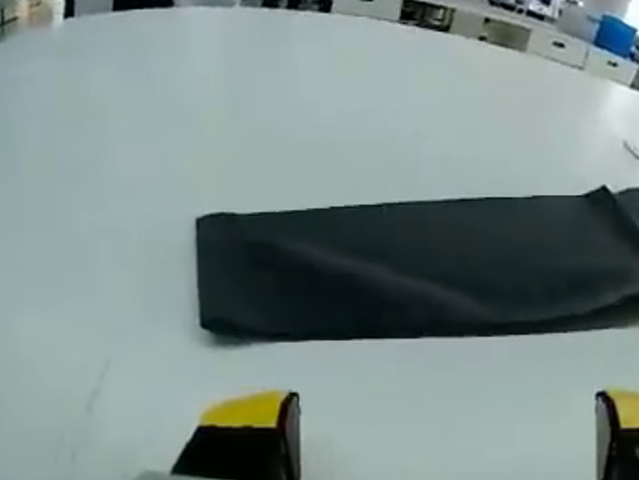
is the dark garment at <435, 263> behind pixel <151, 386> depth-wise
yes

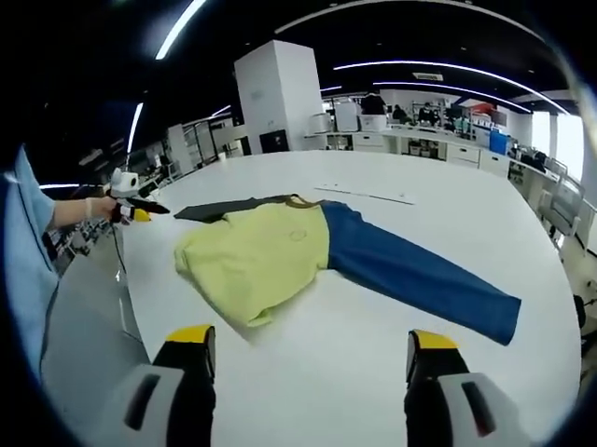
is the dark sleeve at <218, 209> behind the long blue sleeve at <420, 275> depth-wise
yes

